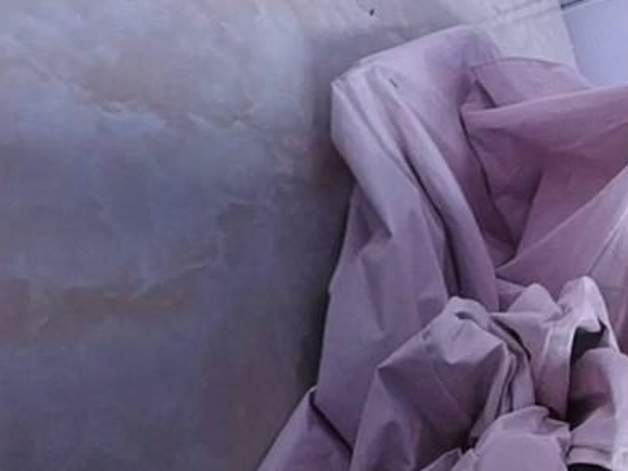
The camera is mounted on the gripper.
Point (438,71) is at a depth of 8.7 in.
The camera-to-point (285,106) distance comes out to 6.8 in.
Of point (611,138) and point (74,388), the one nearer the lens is point (74,388).
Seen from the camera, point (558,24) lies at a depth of 22.7 in.
